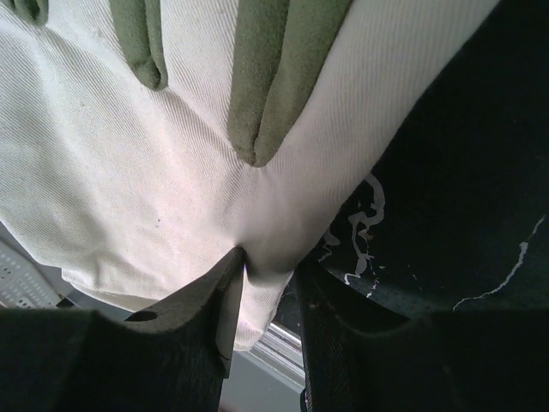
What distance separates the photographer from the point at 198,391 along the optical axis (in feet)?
0.204

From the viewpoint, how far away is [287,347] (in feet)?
0.764

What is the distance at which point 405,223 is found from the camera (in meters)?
0.107

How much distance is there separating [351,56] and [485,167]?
0.148ft

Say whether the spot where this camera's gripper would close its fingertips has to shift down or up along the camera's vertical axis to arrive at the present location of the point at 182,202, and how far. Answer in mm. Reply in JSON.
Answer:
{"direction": "up", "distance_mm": 22}

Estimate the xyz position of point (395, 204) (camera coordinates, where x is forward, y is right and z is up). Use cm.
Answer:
(10.5, 3.7, 0.2)

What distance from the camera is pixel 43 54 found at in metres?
0.119

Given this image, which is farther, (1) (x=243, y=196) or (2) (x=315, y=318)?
(1) (x=243, y=196)

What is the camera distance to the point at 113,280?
0.221m

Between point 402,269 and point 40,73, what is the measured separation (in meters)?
0.155

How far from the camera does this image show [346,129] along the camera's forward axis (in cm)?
7.9

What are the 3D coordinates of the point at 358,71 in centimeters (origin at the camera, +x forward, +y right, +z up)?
(6.8, 1.7, 2.8)

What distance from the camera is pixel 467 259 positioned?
0.103 m

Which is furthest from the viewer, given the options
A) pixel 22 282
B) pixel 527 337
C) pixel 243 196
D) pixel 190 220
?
pixel 22 282

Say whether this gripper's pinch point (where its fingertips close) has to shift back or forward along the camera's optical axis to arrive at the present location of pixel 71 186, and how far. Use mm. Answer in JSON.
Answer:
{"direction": "forward", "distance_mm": 22}

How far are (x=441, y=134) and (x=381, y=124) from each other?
0.019 metres

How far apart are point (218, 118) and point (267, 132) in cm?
1.8

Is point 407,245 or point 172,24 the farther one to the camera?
point 407,245

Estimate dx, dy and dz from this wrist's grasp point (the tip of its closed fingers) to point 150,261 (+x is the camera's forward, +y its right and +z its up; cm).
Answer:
(4.7, -7.0, -1.1)

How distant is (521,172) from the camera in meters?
0.079

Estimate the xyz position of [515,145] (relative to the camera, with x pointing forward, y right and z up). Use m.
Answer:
(0.076, 0.055, 0.015)

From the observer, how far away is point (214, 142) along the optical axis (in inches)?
4.26

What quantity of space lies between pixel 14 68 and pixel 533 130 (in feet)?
0.581

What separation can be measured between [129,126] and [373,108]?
0.093 meters

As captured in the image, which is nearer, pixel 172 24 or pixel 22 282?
pixel 172 24

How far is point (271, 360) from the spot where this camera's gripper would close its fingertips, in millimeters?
154

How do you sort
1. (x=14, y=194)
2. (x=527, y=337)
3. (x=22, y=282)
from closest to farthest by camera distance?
(x=527, y=337)
(x=14, y=194)
(x=22, y=282)
